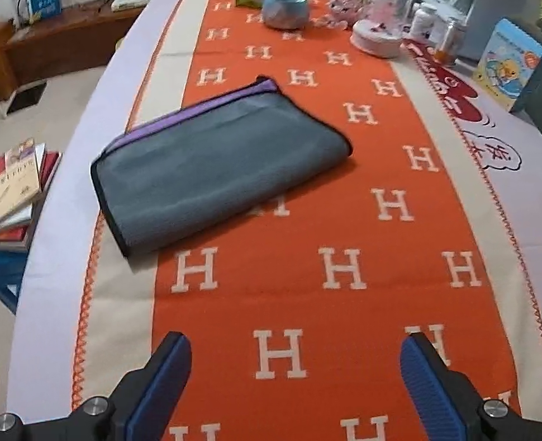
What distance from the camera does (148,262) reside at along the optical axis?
33.7 centimetres

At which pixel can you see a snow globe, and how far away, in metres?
[289,1], 0.599 metres

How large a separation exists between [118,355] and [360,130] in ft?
1.372

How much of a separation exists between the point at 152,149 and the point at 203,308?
0.720 feet

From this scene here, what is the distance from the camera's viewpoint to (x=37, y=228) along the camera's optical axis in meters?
0.358

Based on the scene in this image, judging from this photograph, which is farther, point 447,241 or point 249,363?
point 447,241

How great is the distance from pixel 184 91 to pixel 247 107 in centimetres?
12.1

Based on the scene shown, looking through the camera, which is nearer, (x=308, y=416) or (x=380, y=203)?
(x=308, y=416)

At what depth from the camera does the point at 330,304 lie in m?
0.323

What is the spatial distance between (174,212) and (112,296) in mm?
107

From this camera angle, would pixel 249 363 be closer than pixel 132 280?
Yes

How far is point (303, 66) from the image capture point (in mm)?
564

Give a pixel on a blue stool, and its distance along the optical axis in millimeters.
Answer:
(0, 267), 615 millimeters

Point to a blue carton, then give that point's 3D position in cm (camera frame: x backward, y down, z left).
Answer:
[515, 63], at (-50.9, -33.0, -47.9)

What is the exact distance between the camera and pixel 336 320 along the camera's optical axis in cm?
31.4

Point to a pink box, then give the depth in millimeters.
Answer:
(378, 35), 587 millimeters

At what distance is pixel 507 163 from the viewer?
0.474m

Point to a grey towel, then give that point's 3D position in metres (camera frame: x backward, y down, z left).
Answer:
(216, 167), at (-0.398, -0.063, 0.064)

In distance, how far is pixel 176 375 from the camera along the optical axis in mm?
95

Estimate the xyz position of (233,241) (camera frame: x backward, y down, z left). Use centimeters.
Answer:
(-35.7, 2.2, 3.9)

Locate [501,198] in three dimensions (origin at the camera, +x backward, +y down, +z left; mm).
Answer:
(-424, -39, -337)

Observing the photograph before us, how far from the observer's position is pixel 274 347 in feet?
0.973
